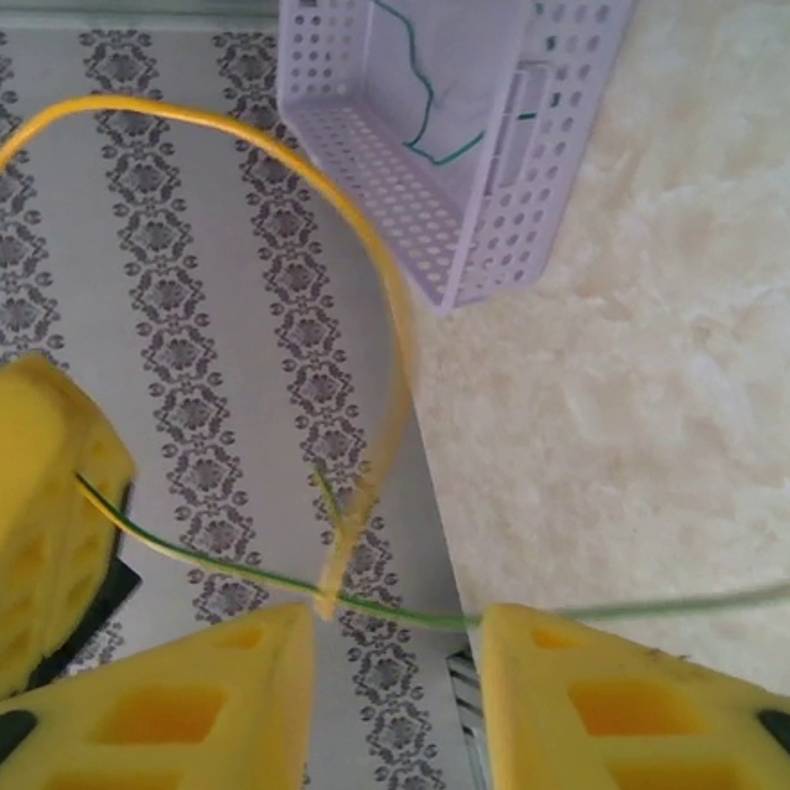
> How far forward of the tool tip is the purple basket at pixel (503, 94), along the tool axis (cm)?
About 30.7cm
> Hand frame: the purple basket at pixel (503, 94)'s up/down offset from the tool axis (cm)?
Up: 4.4cm
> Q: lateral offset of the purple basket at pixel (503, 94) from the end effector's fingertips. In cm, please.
Right: 5.6cm
